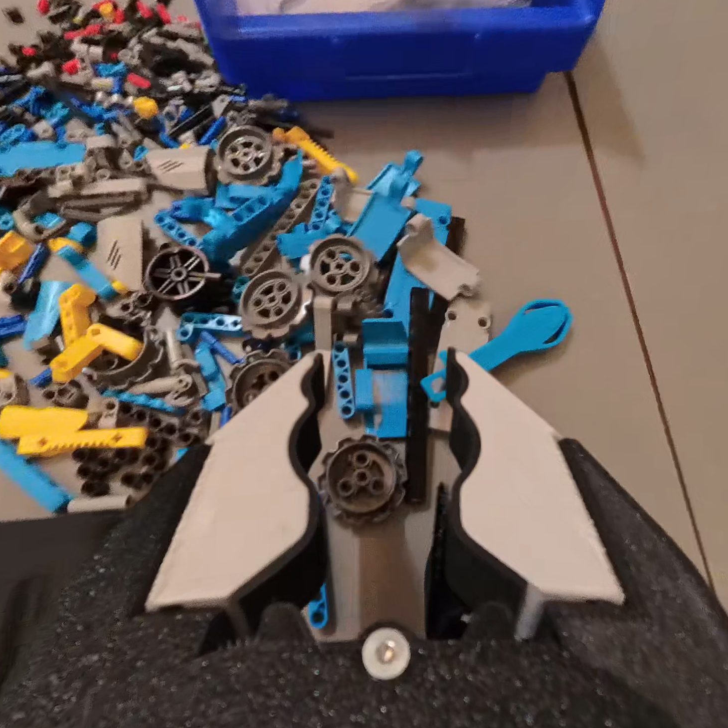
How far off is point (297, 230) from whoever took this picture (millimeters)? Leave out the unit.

229

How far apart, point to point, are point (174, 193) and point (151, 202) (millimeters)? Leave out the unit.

14

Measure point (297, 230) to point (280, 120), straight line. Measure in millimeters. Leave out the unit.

84

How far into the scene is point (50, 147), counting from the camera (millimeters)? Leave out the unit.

256

